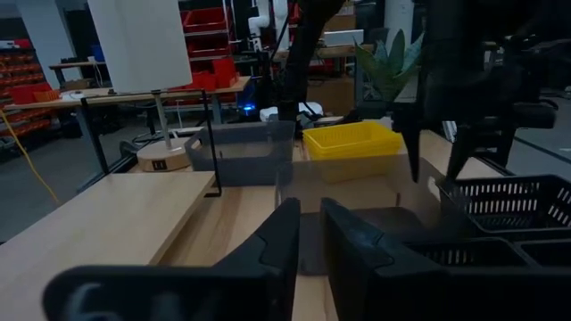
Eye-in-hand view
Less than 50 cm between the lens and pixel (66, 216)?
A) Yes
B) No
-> A
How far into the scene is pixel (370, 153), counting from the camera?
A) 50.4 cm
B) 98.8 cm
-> A
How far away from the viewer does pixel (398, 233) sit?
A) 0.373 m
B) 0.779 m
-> A
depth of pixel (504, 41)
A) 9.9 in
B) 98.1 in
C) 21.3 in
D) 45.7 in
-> A
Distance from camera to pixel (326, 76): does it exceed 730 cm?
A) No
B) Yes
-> A
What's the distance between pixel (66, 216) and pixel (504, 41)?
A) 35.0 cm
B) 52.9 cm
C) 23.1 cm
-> B
